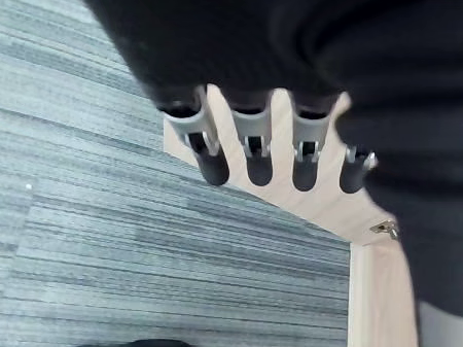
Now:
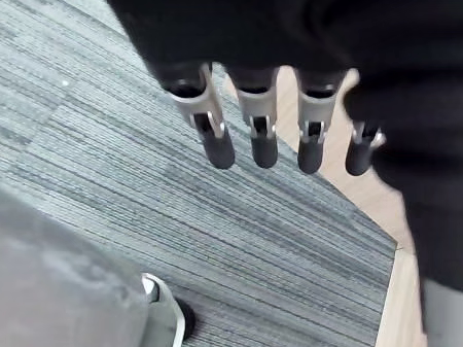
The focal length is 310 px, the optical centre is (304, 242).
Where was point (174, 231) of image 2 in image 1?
[157, 284]
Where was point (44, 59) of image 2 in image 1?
[4, 169]
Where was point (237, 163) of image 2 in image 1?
[195, 209]
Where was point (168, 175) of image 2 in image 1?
[139, 239]
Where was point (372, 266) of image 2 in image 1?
[332, 262]
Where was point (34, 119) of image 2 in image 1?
[14, 226]
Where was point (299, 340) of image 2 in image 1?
[284, 341]
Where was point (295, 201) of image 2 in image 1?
[254, 226]
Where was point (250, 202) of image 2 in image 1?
[214, 240]
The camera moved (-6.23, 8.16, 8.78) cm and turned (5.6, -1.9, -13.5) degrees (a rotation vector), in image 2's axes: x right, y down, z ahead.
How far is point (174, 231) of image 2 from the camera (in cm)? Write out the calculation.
Same point in image 1: (157, 284)
Lens distortion: small
Corrected for the turn = (157, 284) rotated by (-5.6, 1.9, 13.5) degrees = (158, 280)
Parallax in y = 280 - 231 = 49 px
Pixels from centre = 280 - 242 = 38 px
Depth = (focal length * move down - pixels from centre * move ahead) / parallax = (310 * 8.16 - 38 * 8.78) / 49 = (2529.6 - 333.64) / 49 = 2195.96 / 49 = 44.8 cm
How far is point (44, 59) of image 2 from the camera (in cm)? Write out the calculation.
Same point in image 1: (4, 169)
Lens distortion: small
Corrected for the turn = (4, 169) rotated by (-5.6, 1.9, 13.5) degrees = (51, 139)
Parallax in y = 139 - 59 = 80 px
Pixels from centre = 139 - 242 = -103 px
Depth = (focal length * move down - pixels from centre * move ahead) / parallax = (310 * 8.16 - (-103) * 8.78) / 80 = (2529.6 - (-904.34)) / 80 = 3433.94 / 80 = 42.9 cm
